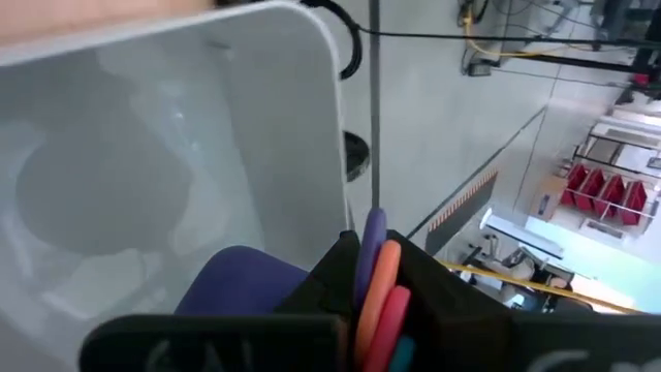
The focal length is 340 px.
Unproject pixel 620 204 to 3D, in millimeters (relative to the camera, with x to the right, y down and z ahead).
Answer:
(4182, 225, 4790)

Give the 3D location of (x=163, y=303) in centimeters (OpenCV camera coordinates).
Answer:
(-9.6, 6.6, 18.9)

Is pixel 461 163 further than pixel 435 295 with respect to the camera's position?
Yes

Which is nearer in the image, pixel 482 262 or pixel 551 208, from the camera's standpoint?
pixel 482 262

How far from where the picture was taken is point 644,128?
4.650 meters

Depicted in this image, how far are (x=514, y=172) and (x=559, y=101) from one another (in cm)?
93.0

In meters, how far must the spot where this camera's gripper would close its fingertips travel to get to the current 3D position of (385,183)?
1.936

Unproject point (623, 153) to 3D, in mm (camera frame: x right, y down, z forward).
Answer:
(4230, -510, 4794)

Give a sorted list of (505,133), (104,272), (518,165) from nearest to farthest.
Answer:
(104,272) < (505,133) < (518,165)

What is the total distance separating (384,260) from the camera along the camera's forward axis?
7.3 cm

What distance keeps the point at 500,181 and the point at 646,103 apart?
2.897 m

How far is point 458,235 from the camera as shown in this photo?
3555 mm

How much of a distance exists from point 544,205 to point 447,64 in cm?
432.8

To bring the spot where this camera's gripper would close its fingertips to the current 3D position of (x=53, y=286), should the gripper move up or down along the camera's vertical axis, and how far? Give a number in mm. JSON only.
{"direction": "down", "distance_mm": 25}

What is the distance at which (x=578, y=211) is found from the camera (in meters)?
5.097

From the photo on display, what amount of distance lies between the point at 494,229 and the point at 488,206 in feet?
2.480

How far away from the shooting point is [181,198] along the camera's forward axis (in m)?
0.173

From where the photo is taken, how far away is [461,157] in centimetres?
270.3

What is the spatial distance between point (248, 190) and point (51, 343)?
0.117 meters

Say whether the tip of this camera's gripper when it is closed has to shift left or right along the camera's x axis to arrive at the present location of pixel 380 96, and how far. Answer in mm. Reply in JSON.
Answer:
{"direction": "right", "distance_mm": 231}

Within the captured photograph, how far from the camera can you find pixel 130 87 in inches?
5.41

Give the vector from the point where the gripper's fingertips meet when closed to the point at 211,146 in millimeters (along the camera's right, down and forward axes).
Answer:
(-74, -41, 65)

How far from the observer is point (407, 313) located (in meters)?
0.068

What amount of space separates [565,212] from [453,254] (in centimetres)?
271.5

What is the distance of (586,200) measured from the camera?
5.058 meters

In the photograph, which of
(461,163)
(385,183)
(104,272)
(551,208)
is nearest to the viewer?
(104,272)
